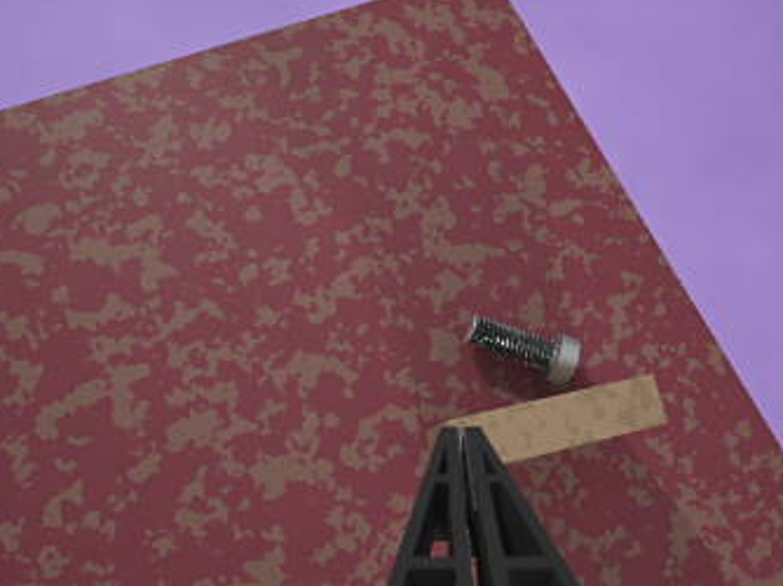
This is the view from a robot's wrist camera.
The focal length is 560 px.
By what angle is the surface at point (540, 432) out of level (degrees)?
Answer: 0
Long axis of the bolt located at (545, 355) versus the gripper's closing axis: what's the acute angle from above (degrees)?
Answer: 17
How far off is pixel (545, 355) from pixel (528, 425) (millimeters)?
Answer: 48
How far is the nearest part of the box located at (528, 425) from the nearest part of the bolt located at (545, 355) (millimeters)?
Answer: 5
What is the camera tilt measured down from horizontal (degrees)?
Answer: 72
